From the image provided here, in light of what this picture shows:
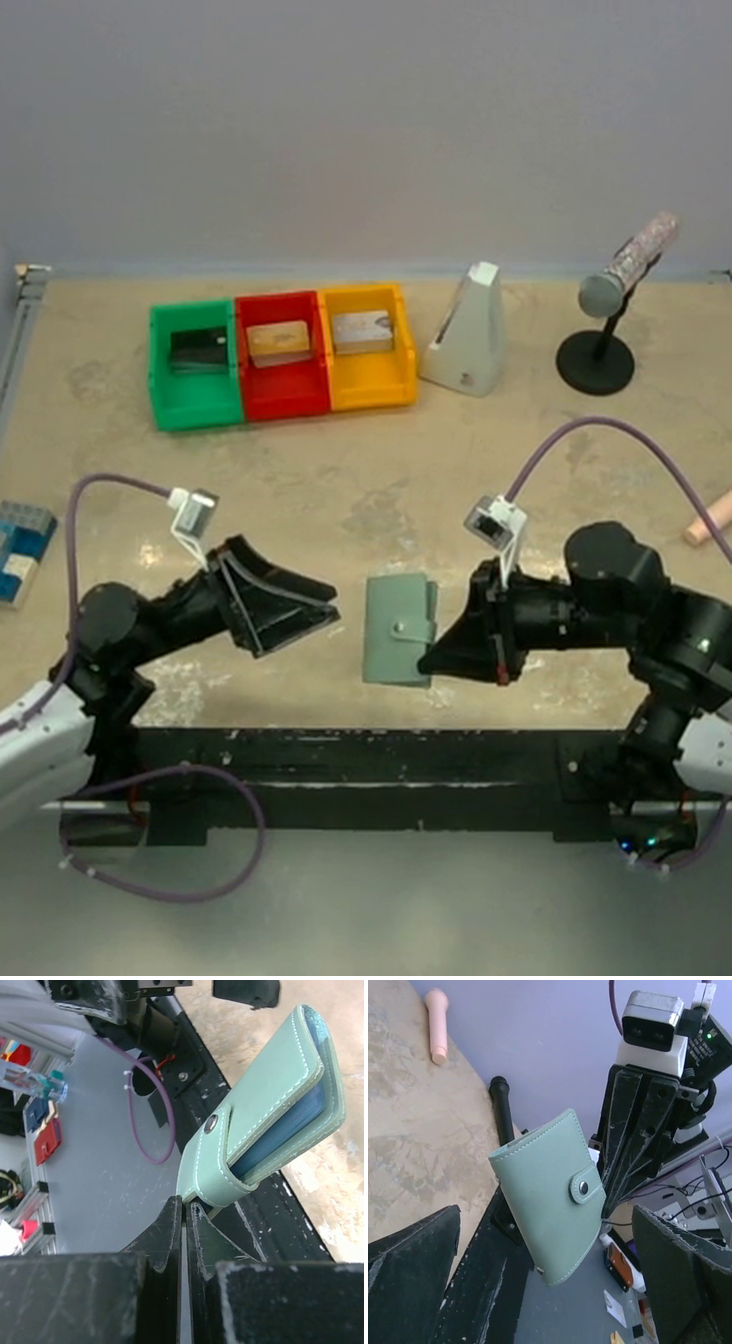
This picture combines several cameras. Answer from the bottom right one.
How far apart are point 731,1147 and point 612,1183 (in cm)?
69.0

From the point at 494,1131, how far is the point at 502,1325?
0.402 m

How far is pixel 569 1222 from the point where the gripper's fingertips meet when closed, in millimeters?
65

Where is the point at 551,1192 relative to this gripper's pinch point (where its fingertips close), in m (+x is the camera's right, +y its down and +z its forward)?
(0.004, -0.006, 0.048)

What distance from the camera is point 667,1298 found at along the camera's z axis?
99 millimetres

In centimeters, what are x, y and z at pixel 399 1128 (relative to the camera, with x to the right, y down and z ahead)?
(-20.0, -4.4, 39.8)

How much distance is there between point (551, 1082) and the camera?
75.8cm

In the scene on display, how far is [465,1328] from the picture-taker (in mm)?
321

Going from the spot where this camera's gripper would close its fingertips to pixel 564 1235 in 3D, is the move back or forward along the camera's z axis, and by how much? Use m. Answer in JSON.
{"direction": "forward", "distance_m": 0.059}

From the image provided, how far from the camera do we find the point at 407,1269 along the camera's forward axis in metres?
0.097

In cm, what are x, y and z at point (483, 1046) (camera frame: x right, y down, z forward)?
(-16.4, -28.4, 73.2)

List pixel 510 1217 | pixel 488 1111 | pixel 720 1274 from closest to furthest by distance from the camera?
1. pixel 720 1274
2. pixel 510 1217
3. pixel 488 1111

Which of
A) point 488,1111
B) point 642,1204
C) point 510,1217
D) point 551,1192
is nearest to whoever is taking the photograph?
point 551,1192

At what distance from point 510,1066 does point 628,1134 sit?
56.3 centimetres

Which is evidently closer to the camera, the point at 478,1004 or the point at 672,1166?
the point at 478,1004

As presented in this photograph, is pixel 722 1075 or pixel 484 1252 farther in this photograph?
pixel 722 1075

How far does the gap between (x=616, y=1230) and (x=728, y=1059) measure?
0.697 meters

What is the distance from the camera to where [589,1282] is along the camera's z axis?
2.124ft

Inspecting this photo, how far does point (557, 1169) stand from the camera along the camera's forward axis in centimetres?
19.7

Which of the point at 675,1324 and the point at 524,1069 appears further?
the point at 524,1069

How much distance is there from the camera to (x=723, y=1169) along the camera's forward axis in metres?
0.817

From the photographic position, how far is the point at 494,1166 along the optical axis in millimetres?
181

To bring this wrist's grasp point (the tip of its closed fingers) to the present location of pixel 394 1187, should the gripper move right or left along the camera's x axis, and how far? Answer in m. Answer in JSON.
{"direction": "left", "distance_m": 0.175}

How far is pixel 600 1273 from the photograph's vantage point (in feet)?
2.416

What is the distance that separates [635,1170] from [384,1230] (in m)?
0.257

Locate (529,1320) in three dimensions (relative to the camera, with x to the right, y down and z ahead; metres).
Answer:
(-0.028, 0.224, 0.414)

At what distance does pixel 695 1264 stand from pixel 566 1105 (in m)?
0.725
